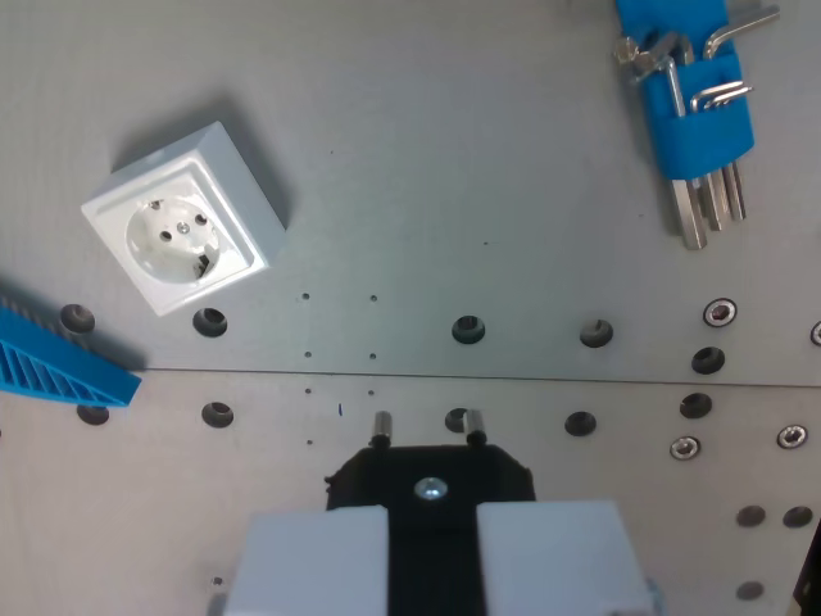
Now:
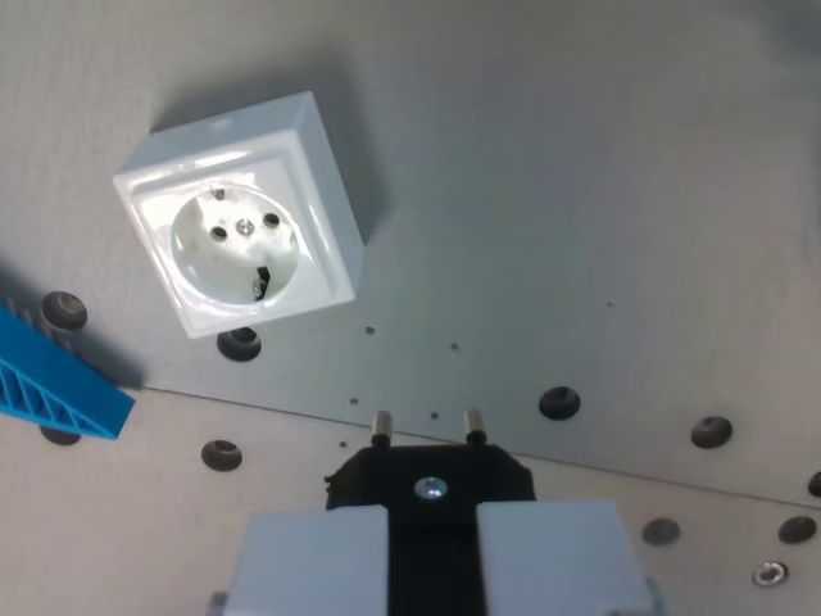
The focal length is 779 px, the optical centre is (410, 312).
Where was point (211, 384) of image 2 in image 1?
[196, 358]
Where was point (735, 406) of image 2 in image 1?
[609, 309]
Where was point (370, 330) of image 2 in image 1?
[306, 296]
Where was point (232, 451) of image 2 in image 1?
[227, 412]
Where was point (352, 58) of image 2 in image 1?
[242, 91]
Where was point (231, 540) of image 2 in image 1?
[240, 484]
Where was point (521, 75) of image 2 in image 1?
[369, 80]
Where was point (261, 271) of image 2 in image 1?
[201, 258]
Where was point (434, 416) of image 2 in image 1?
[372, 356]
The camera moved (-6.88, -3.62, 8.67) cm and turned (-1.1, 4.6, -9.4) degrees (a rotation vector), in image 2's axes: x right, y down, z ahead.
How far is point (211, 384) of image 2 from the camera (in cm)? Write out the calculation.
In image 1: (196, 358)
Lens distortion: small
Corrected for the turn = (196, 358) rotated by (1.1, -4.6, 9.4) degrees = (124, 302)
Disparity in x = 124 - 211 = -87 px
Pixels from centre = 124 - 410 = -286 px
Depth = (focal length * move right - pixels from centre * move ahead) / disparity = (779 * (-6.88) - (-286) * 8.67) / (-87) = (-5359.52 - (-2479.62)) / (-87) = -2879.9 / (-87) = 33.1 cm
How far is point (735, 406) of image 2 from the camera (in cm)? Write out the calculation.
In image 1: (609, 309)
Lens distortion: small
Corrected for the turn = (609, 309) rotated by (1.1, -4.6, 9.4) degrees = (543, 321)
Disparity in x = 543 - 735 = -192 px
Pixels from centre = 543 - 410 = 133 px
Depth = (focal length * move right - pixels from centre * move ahead) / disparity = (779 * (-6.88) - 133 * 8.67) / (-192) = (-5359.52 - 1153.11) / (-192) = -6512.63 / (-192) = 33.9 cm
